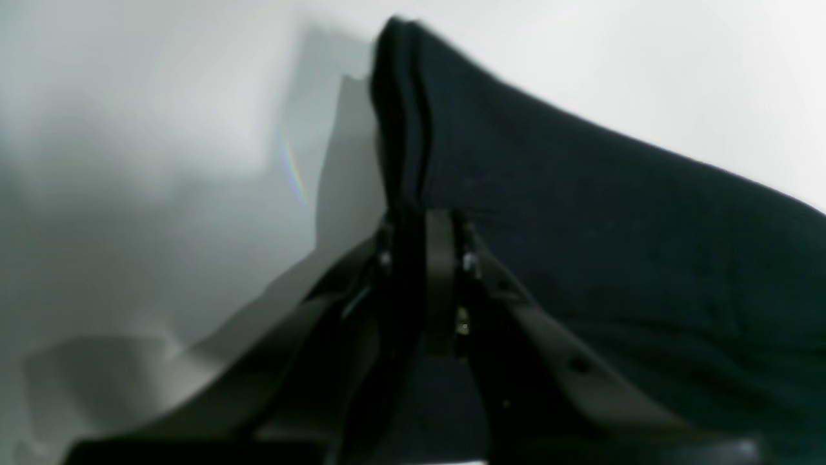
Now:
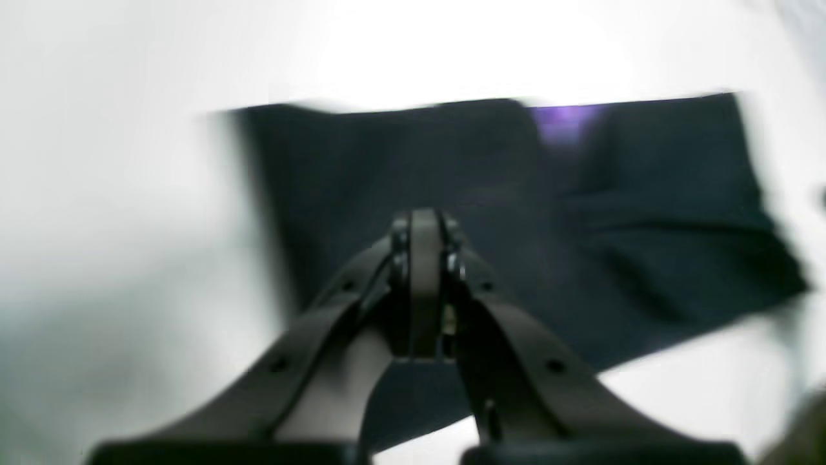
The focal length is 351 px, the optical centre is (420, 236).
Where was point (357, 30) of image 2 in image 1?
[790, 122]
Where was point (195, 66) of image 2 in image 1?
[684, 118]
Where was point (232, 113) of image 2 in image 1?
[700, 165]
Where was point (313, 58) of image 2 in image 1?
[759, 137]
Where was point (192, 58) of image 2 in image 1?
[683, 110]
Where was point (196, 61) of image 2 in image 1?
[685, 113]
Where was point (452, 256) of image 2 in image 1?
on the gripper
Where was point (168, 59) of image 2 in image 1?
[668, 106]
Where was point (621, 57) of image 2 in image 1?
out of view
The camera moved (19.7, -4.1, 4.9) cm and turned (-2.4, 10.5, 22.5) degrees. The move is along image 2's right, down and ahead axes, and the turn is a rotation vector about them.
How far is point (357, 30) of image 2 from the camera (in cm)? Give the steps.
Same point in image 1: (790, 122)
Lens distortion: too large to triangulate
Depth ≈ 21.9 cm
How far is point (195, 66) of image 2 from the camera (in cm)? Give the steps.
Same point in image 1: (684, 118)
Lens distortion: small
Without the rotation = (684, 118) rotated by (2.4, -10.5, -22.5) degrees = (540, 40)
Parallax in x = 540 − 195 = 345 px
Pixels from centre = 540 − 420 = 120 px
Depth = (focal length × move right − pixels from centre × move ahead) ÷ parallax = (351 × 19.7 − 120 × 4.9) ÷ 345 = (6914.7 − 588) ÷ 345 = 6326.7 ÷ 345 = 18.3 cm
